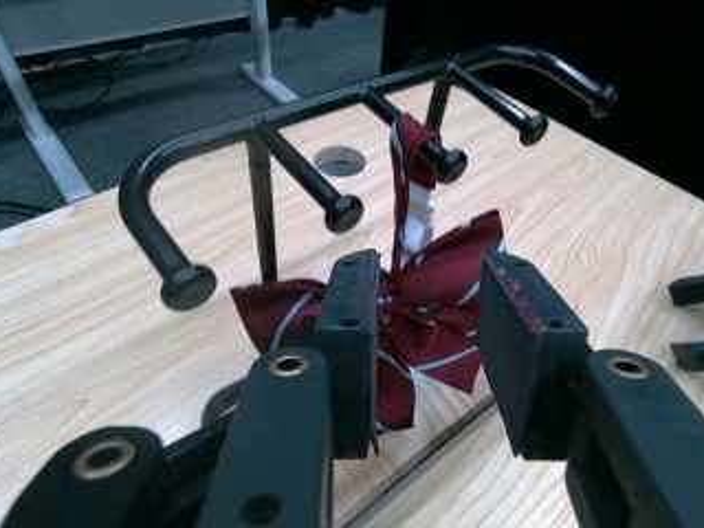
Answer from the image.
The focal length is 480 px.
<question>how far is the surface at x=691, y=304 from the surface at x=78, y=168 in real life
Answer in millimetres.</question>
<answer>About 1461 mm apart.</answer>
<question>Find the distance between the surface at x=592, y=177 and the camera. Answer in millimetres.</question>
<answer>About 466 mm from the camera.</answer>
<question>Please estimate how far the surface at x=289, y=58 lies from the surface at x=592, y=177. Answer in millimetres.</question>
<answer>It comes to 1753 mm.</answer>
